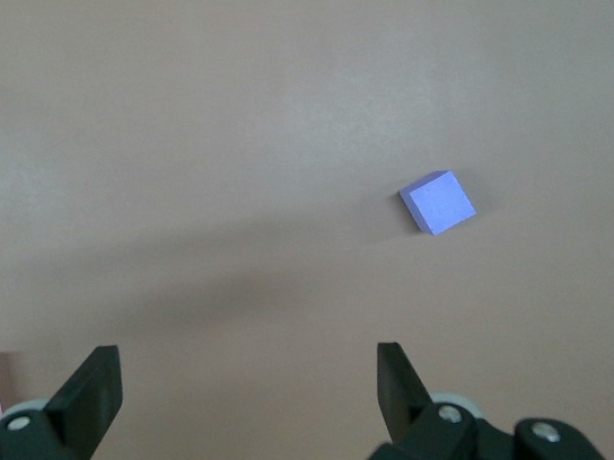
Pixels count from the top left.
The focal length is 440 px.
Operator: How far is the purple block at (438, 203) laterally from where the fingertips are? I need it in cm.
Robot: 20.8 right
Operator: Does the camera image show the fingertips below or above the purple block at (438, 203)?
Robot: below
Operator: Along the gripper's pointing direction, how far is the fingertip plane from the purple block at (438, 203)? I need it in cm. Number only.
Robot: 36.8
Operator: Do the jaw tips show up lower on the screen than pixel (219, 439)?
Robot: no
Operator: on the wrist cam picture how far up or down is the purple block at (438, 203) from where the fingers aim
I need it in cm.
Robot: 0.2 up
